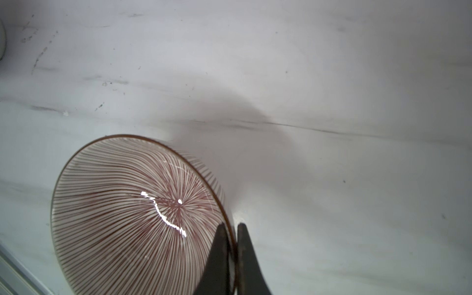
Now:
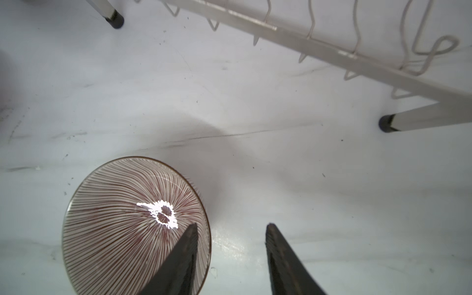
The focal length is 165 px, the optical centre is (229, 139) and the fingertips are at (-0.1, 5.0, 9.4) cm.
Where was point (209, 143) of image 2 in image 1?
[288, 135]
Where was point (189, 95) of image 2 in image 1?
[276, 59]
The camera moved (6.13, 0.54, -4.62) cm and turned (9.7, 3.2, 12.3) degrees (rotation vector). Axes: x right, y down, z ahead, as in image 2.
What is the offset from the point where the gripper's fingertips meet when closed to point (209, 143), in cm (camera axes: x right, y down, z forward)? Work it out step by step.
Match in image 1: (288, 135)
Lens distortion: small
Without the rotation = (288, 135) rotated by (-9.7, -3.2, -12.3) degrees = (279, 151)
Disparity in x = 279 - 209 = 70 px
Pixels from centre = 279 - 229 = 50 px
Depth = (focal length * move right - pixels from centre * move ahead) / disparity = (165 * 6.13 - 50 * (-4.62)) / 70 = (1011.45 - (-231)) / 70 = 1242.45 / 70 = 17.7 cm
Right of the camera = (x - centre x) * depth / focal length = (209 - 229) * 17.7 / 165 = -2.1 cm
Down from the camera = (y - centre y) * depth / focal length = (143 - 139) * 17.7 / 165 = 0.4 cm
From the fingertips = (right, down, depth) - fingertips = (-2.1, 0.4, 17.7) - (-0.1, 5.0, 9.4) = (-2.0, -4.6, 8.3) cm
Is that point where the fingertips would close? no
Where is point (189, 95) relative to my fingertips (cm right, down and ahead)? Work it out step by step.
Match in image 1: (276, 59)
Lens distortion: small
Without the rotation = (276, 59) rotated by (-9.7, -3.2, -12.3) degrees = (250, 85)
Disparity in x = 250 - 189 = 61 px
Pixels from centre = 250 - 229 = 21 px
Depth = (focal length * move right - pixels from centre * move ahead) / disparity = (165 * 6.13 - 21 * (-4.62)) / 61 = (1011.45 - (-97.02)) / 61 = 1108.47 / 61 = 18.2 cm
Right of the camera: about -4.5 cm
Down from the camera: about -4.6 cm
From the fingertips = (right, down, depth) - fingertips = (-4.5, -4.6, 18.2) - (-0.1, 5.0, 9.4) = (-4.4, -9.6, 8.8) cm
Is that point where the fingertips would close? no
